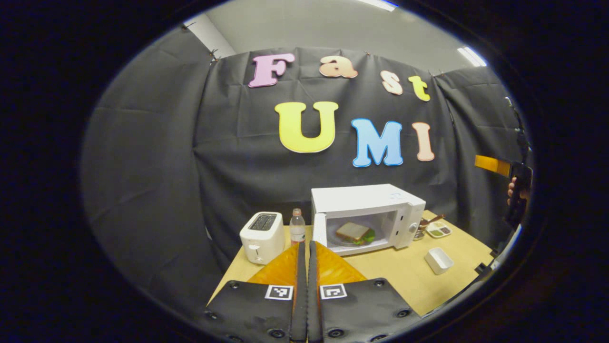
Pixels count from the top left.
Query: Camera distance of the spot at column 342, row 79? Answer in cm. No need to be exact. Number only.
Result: 77
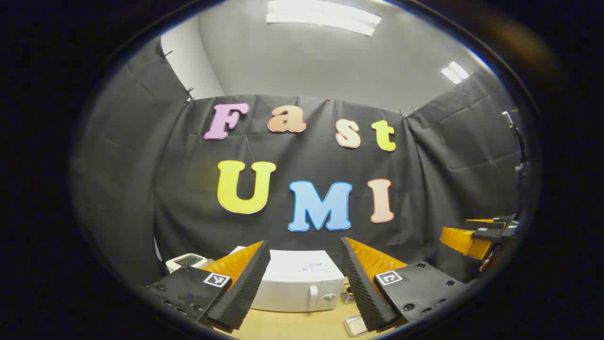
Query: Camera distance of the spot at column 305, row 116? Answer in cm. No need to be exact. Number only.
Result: 99
